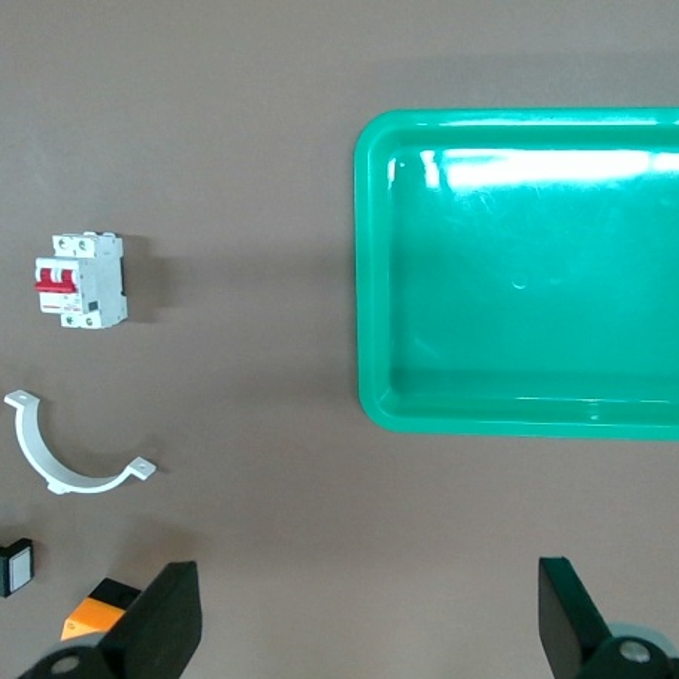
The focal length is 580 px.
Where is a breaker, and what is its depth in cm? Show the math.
Position in the image: (82, 280)
Edges: (81, 234), (81, 328)
Size in the image = 328 - 234 = 94 px
Real size ~ 7.9 cm
Depth = focal length * real size / size in the image = 580 * 7.9 / 94 = 48.7 cm
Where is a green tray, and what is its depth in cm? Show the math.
Position in the image: (374, 268)
Edges: (576, 110), (576, 437)
Size in the image = 437 - 110 = 327 px
Real size ~ 26.2 cm
Depth = focal length * real size / size in the image = 580 * 26.2 / 327 = 46.5 cm
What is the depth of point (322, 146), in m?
0.474
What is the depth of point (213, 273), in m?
0.511
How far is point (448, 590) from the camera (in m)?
0.576
